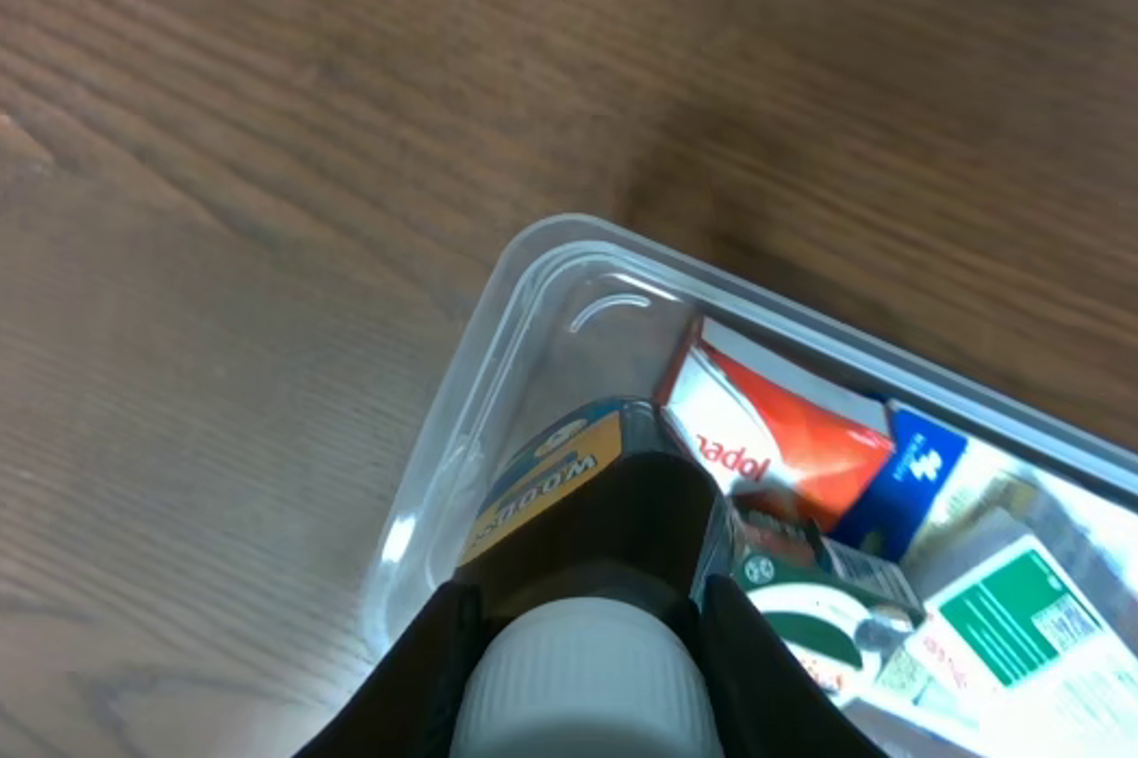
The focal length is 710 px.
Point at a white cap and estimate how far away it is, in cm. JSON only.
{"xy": [585, 689], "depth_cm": 7.0}
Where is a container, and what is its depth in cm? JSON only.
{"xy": [593, 298], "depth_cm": 26.7}
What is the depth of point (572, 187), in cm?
26.3
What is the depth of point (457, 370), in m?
0.276
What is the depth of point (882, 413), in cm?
22.1
